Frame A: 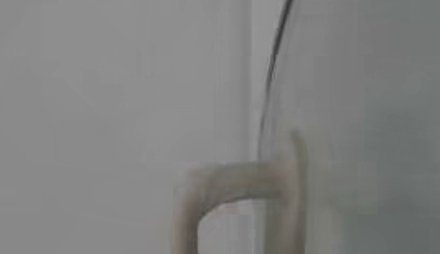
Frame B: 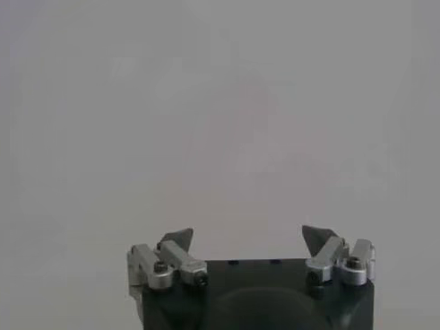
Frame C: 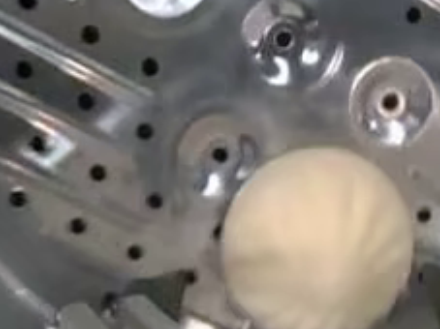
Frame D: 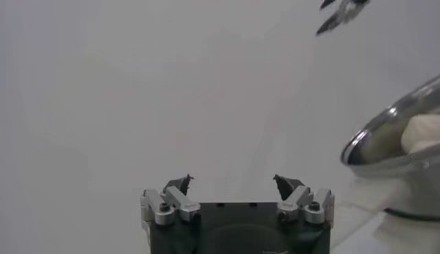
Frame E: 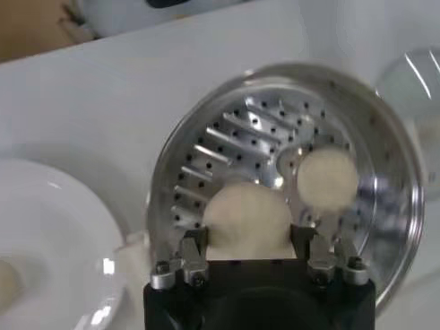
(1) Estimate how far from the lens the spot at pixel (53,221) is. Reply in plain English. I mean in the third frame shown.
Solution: The spot at pixel (53,221) sits about 26.1 cm away.
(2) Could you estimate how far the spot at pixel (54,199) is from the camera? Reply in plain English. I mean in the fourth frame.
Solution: 59.0 cm from the camera.
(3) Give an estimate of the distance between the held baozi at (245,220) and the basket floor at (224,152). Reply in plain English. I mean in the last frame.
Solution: Best guess: 13.2 cm.
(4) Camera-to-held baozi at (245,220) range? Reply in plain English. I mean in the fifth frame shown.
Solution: It's about 22.8 cm away.
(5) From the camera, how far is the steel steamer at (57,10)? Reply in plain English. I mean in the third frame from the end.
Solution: About 23.9 cm.
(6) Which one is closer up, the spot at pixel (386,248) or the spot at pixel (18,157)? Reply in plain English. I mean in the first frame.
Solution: I'd say the spot at pixel (386,248).
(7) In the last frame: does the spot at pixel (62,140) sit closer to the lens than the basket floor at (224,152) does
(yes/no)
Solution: no
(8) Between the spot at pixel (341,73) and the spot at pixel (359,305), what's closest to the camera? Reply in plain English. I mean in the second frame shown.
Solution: The spot at pixel (359,305) is nearer.
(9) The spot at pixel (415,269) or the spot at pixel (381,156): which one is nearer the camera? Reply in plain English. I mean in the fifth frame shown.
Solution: Should be the spot at pixel (381,156).
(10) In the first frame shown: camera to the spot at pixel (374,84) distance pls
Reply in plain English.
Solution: Roughly 23.4 cm from the viewpoint.
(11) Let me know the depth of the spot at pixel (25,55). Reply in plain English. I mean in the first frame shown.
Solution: The depth is 46.3 cm.
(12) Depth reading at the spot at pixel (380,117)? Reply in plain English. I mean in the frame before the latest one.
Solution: Close to 40.5 cm.
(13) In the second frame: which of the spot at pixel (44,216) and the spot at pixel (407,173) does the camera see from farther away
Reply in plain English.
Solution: The more distant is the spot at pixel (44,216).
